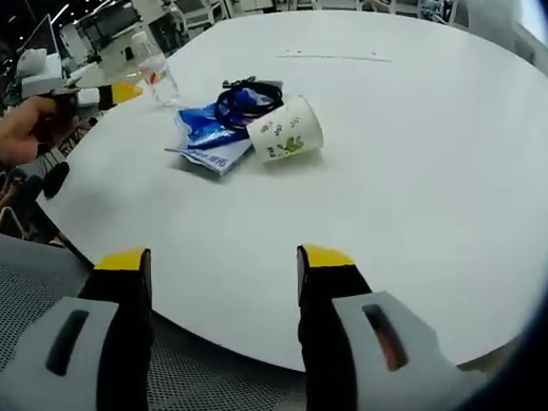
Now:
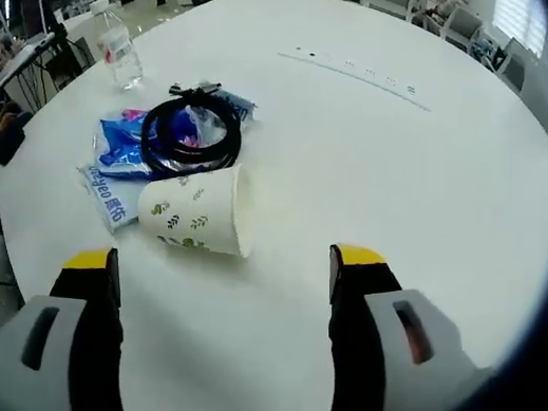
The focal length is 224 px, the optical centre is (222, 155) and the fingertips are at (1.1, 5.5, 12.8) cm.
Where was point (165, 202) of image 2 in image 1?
[269, 122]
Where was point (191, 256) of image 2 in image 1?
[286, 166]
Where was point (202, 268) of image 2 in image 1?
[294, 173]
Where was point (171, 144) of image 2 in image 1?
[242, 111]
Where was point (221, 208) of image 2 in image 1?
[304, 111]
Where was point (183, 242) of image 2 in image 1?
[286, 144]
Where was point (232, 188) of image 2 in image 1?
[305, 101]
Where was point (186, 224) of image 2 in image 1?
[287, 126]
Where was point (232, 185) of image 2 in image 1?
[304, 100]
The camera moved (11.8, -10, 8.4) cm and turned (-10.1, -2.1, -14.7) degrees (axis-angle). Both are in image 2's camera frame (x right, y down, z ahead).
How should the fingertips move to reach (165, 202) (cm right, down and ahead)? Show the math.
Match in image 1: (269, 122)
Lens distortion: small
Without the rotation = (269, 122) rotated by (10.1, 2.1, 14.7) degrees = (292, 95)
Disparity in x = 292 − 165 = 127 px
Pixels from centre = 292 − 222 = 70 px
Depth = (focal length × move right − pixels from centre × move ahead) / disparity = (224 × 11.8 − 70 × 8.4) / 127 = (2643.2 − 588) / 127 = 2055.2 / 127 = 16.2 cm
Right of the camera ≈ -4.3 cm
Down from the camera ≈ 3.5 cm
From the fingertips = (right, down, depth) − fingertips = (-4.3, 3.5, 16.2) − (1.1, 5.5, 12.8) = (-5.4, -2.0, 3.4) cm
Between the fingers? no
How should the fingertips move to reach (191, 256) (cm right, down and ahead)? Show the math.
Match in image 1: (286, 166)
Lens distortion: small
Without the rotation = (286, 166) rotated by (10.1, 2.1, 14.7) degrees = (295, 144)
Disparity in y = 144 − 256 = -112 px
Pixels from centre = 144 − 155 = -11 px
Depth = (focal length × move down − pixels from centre × move ahead) / disparity = (224 × (-10) − (-11) × 8.4) / (-112) = (-2240 − (-92.4)) / (-112) = -2147.6 / (-112) = 19.2 cm
Right of the camera ≈ -2.9 cm
Down from the camera ≈ 9.4 cm
From the fingertips = (right, down, depth) − fingertips = (-2.9, 9.4, 19.2) − (1.1, 5.5, 12.8) = (-4.0, 3.9, 6.4) cm
Between the fingers? no
